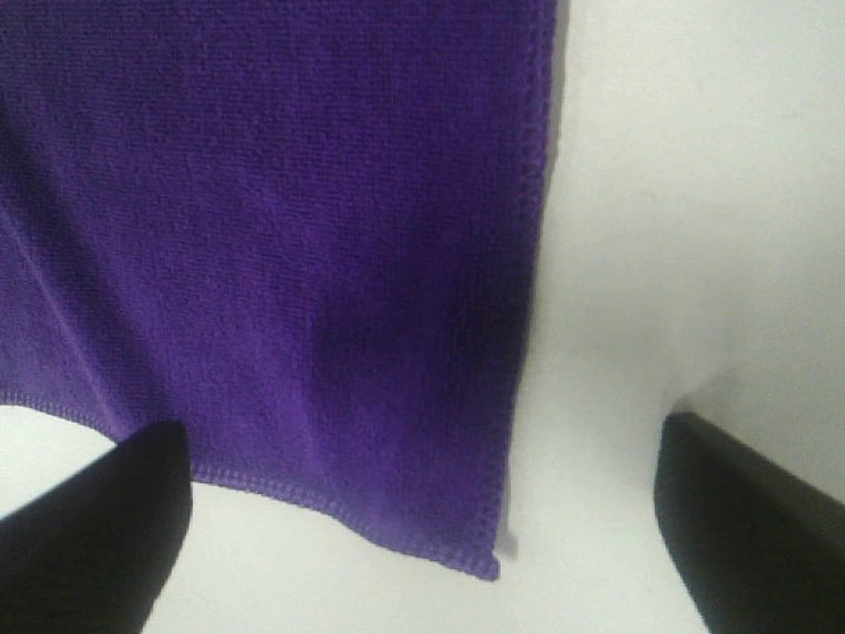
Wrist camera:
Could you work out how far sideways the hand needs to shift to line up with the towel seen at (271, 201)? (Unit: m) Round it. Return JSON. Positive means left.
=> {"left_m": 0.03}
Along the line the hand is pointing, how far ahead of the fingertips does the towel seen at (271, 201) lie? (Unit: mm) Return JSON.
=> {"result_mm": 42}
